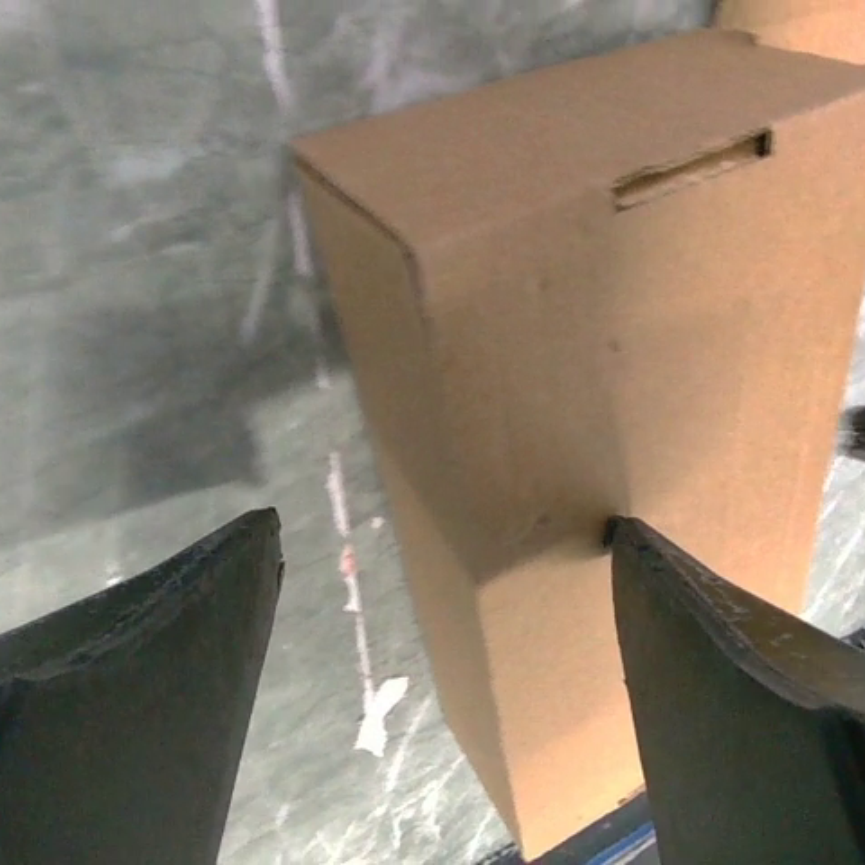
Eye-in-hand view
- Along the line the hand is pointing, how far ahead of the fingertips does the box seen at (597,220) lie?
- 0.5in.
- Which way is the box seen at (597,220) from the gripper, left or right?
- Right.
